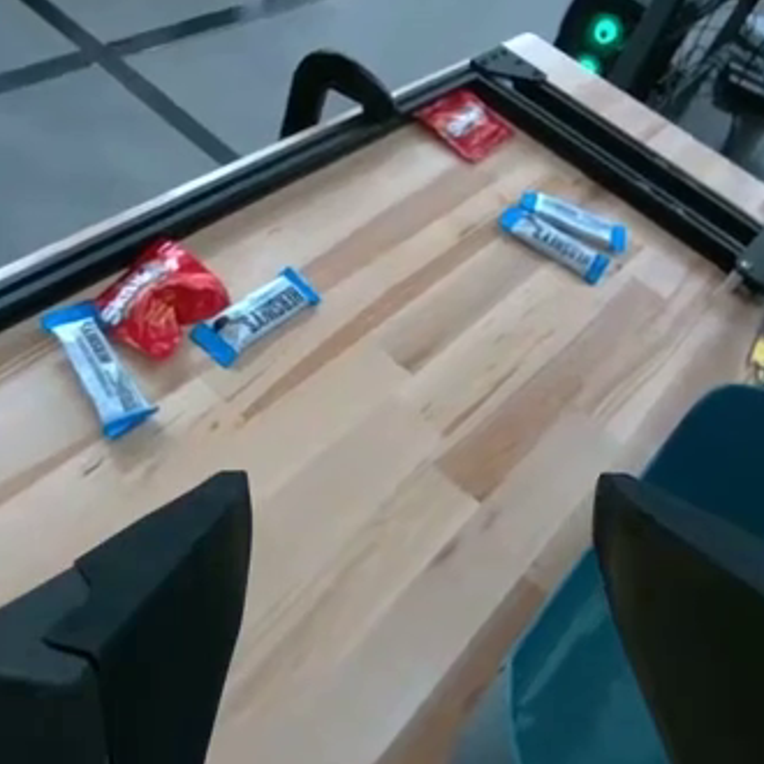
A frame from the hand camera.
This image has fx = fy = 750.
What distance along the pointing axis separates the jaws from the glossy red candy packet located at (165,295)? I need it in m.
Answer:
Approx. 0.366 meters.
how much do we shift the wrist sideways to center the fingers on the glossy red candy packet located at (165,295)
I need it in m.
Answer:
0.136 meters left.
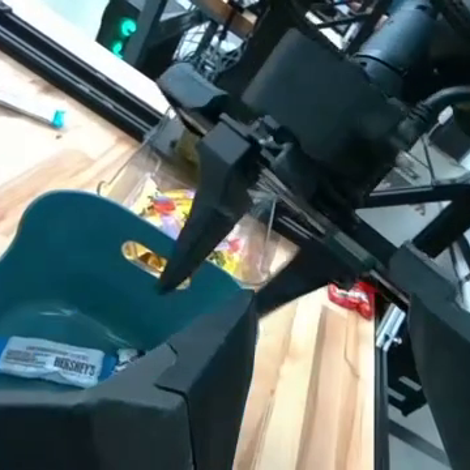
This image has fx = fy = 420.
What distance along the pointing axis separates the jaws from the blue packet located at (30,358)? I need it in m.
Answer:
Approx. 0.170 meters.
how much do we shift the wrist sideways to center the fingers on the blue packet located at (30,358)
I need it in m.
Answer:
0.214 meters left.
